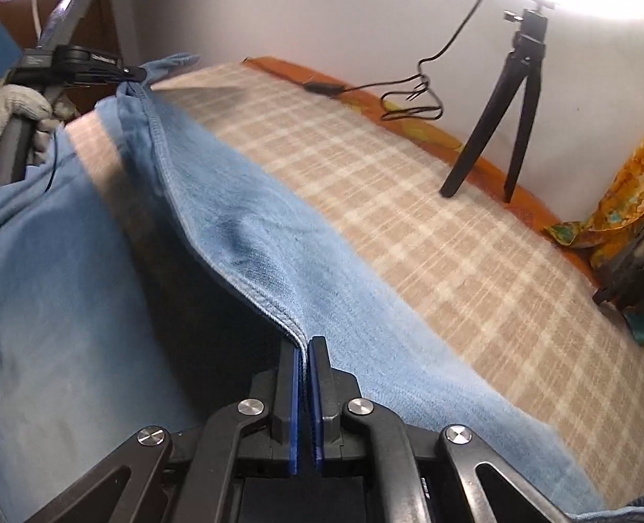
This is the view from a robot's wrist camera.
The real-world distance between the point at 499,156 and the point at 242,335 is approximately 34.6 cm.
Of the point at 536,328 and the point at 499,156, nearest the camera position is the point at 536,328.
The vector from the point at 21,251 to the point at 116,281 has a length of 13.4 cm.
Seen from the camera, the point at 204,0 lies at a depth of 51.8 cm.
